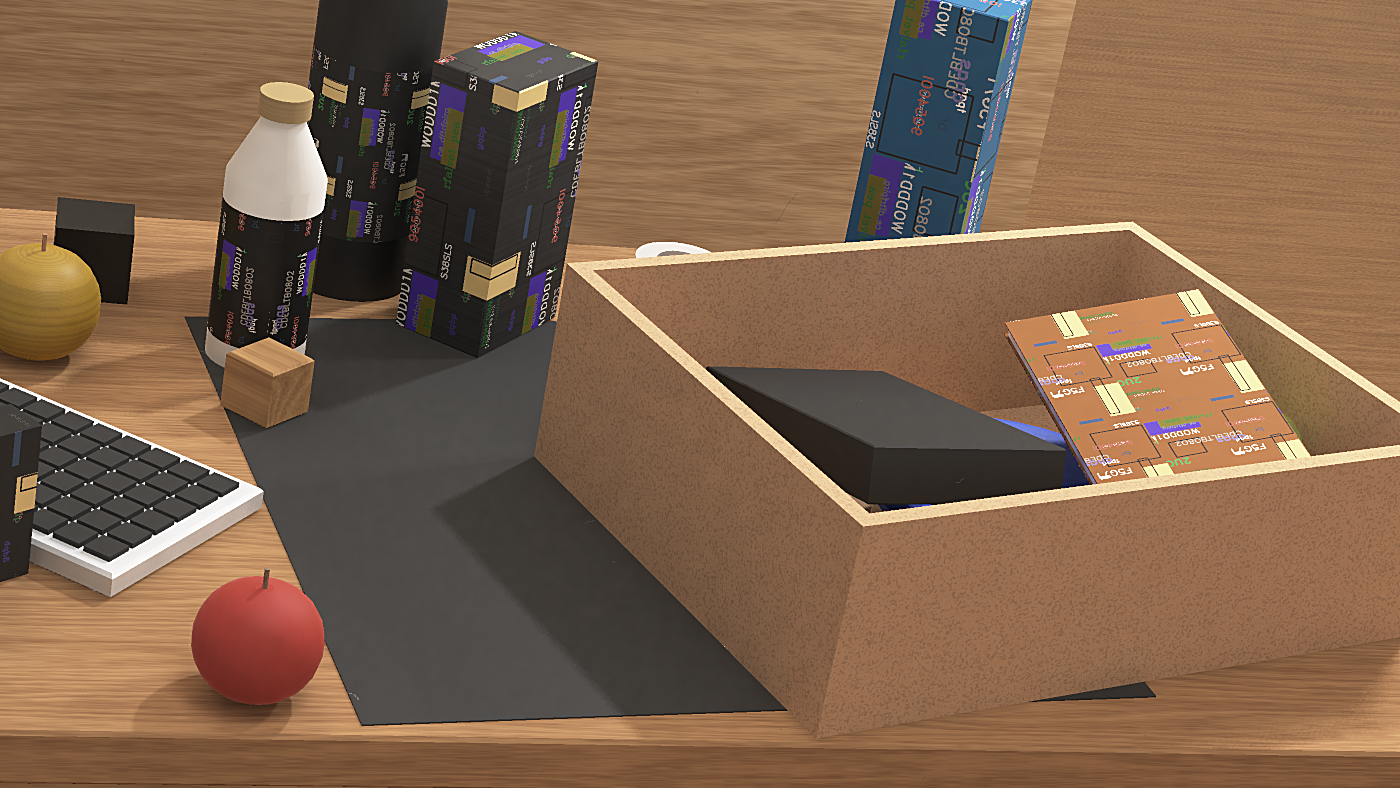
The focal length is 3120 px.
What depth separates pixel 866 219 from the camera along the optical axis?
6.637 feet

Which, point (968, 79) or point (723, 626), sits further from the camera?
point (968, 79)

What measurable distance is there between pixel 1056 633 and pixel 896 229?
485 mm

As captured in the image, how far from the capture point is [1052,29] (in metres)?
2.31

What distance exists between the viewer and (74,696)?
1.46 meters

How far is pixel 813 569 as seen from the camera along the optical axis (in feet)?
5.01

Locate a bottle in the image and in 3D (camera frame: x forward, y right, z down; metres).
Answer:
[268, 229], at (1.752, -0.242, -0.092)

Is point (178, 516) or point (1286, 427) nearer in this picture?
point (178, 516)

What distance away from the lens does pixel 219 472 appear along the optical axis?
165.0 centimetres

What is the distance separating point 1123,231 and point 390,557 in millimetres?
535

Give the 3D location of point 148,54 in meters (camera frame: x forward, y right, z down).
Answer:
(2.149, -0.380, -0.234)

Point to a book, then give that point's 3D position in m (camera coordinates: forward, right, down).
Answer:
(1151, 389), at (1.738, 0.251, -0.003)

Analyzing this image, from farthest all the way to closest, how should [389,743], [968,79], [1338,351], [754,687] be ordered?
[1338,351], [968,79], [754,687], [389,743]

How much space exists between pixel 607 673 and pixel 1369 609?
1.460 ft

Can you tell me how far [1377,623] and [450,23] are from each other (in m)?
0.82

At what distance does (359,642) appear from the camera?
5.069 feet

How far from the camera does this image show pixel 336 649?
153.5 centimetres

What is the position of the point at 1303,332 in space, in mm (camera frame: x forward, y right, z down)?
(4606, 891, -91)

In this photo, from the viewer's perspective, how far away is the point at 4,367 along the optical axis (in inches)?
68.78
